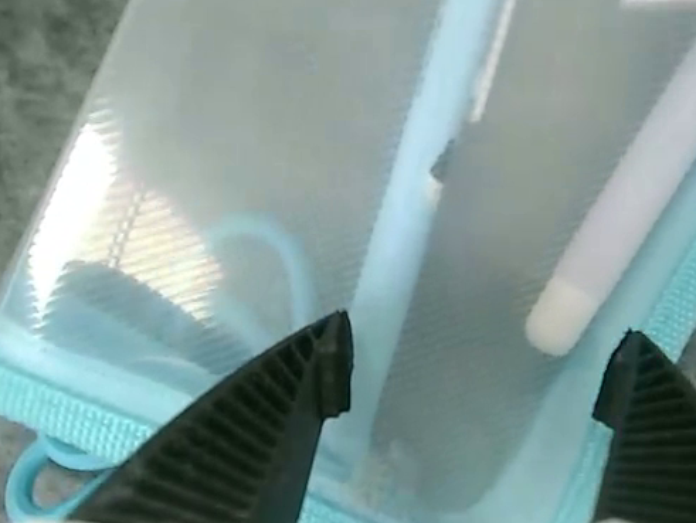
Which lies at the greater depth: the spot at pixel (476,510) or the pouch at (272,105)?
The spot at pixel (476,510).
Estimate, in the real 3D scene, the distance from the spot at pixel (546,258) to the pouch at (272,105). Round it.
Roughly 0.07 metres.
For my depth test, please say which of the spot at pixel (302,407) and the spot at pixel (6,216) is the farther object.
The spot at pixel (6,216).
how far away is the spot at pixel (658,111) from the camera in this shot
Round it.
Roughly 0.13 metres.
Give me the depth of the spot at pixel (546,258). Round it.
Roughly 0.14 metres.
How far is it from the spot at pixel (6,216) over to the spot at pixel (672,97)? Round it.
Roughly 0.14 metres.
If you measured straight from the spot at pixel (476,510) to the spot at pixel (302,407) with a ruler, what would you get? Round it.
Roughly 0.07 metres.
